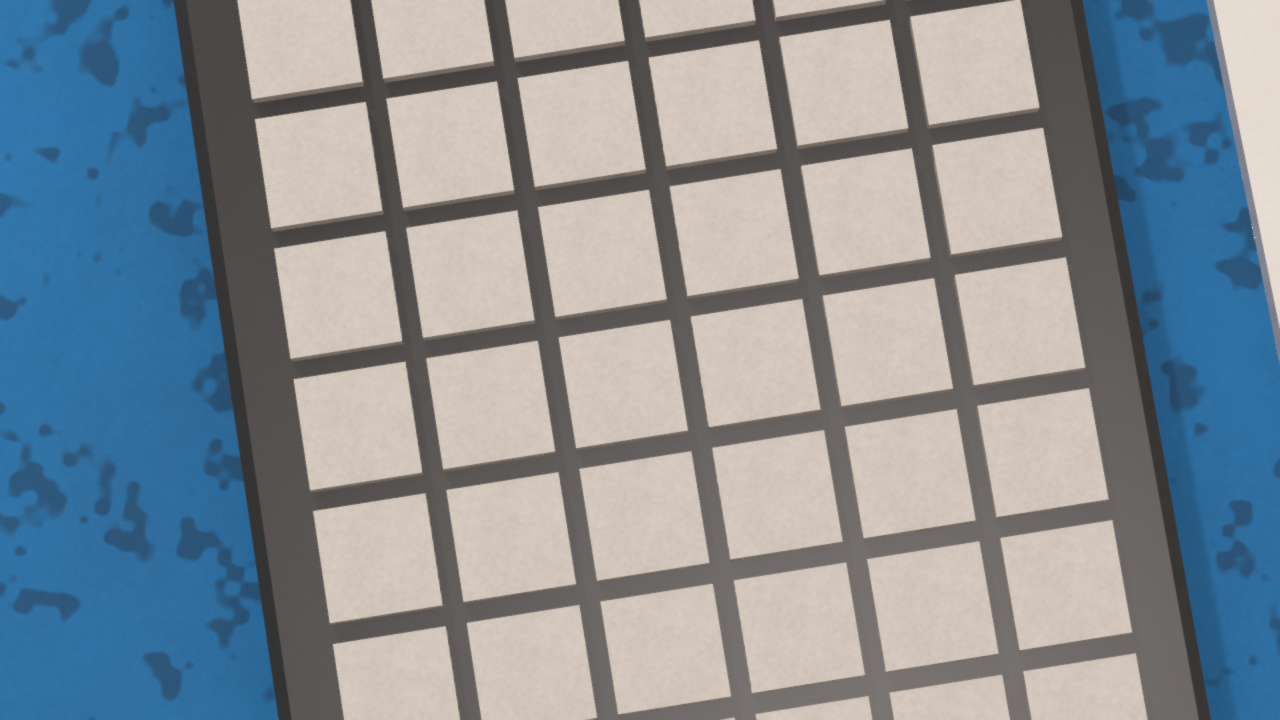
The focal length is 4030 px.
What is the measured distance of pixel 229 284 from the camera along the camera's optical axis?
1.892 ft

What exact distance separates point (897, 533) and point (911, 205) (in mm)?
47

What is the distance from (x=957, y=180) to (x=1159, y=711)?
0.264 feet

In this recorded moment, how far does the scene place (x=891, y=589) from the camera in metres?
0.567

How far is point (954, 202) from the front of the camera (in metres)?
0.575

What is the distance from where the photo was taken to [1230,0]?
0.590m

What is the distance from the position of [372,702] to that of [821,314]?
0.084 m

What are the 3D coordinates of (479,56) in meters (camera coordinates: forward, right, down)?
(0.578, -0.023, -0.043)

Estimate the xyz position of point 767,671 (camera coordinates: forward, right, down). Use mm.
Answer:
(566, 18, 44)

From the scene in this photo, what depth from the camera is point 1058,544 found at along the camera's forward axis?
568 mm

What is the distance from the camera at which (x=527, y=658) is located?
0.566 meters

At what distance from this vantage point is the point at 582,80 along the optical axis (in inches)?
22.74

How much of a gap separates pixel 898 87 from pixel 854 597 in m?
0.073

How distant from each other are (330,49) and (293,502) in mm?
65

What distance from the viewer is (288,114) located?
0.577 m

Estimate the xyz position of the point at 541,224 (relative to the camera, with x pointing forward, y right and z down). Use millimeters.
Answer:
(575, -14, -19)

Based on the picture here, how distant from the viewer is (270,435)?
57.3cm

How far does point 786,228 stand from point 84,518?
4.35 inches
